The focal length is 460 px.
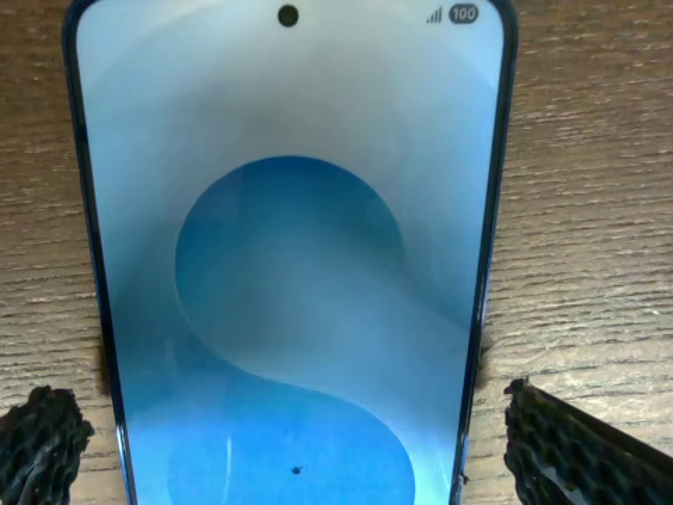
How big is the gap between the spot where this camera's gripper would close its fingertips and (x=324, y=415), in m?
0.008

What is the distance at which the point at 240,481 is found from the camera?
102mm

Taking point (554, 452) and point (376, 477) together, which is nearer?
point (554, 452)

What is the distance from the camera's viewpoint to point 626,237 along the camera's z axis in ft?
0.326

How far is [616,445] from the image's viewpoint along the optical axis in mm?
75

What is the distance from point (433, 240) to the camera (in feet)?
0.299

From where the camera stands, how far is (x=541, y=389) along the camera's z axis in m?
0.099

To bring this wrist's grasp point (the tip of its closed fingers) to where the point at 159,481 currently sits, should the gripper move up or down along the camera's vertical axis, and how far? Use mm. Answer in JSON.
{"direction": "down", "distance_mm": 19}

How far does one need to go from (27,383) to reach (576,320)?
124 mm

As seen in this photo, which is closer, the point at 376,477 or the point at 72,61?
the point at 72,61

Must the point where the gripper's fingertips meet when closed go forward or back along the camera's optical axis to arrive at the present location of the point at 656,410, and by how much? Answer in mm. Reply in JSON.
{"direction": "forward", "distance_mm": 18}

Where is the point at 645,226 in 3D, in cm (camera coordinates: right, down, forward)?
(6.4, -0.5, 9.9)

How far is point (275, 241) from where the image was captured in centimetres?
8.8

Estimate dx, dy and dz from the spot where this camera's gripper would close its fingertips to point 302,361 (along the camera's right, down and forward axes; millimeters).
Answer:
(2, -11, 0)

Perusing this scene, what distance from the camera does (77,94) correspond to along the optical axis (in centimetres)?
7.9

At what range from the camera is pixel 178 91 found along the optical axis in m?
0.079

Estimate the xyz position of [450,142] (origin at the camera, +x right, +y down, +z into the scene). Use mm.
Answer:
(21, -20, 86)

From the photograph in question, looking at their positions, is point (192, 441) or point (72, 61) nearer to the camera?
point (72, 61)

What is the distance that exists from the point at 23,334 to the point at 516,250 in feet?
0.354

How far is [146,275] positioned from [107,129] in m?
0.029

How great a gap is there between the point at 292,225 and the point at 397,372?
39mm

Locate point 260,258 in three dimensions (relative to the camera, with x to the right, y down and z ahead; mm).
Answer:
(-15, 1, 88)

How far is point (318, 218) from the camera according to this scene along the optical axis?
8.7 cm

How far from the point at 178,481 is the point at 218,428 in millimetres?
18

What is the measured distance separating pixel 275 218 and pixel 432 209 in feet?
0.099
